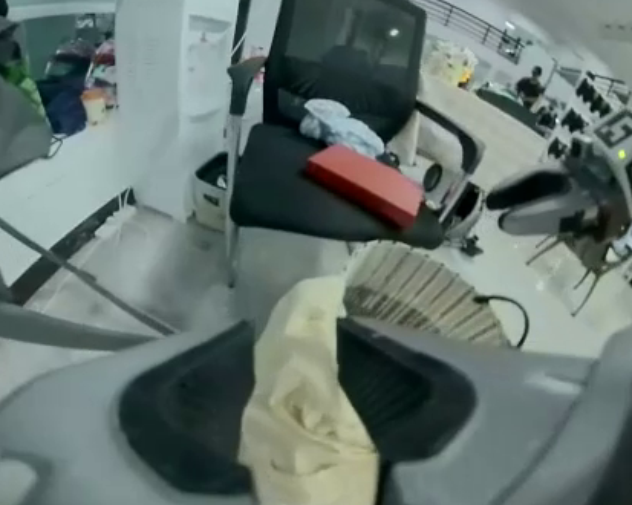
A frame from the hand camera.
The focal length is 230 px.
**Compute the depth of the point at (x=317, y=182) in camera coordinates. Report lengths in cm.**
about 47.7 centimetres

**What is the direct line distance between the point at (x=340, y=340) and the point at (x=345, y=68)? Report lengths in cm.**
about 72.6 centimetres

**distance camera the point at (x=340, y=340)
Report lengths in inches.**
about 4.0 inches

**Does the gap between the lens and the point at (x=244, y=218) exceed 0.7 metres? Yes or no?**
no

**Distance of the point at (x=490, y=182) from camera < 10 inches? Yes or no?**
no

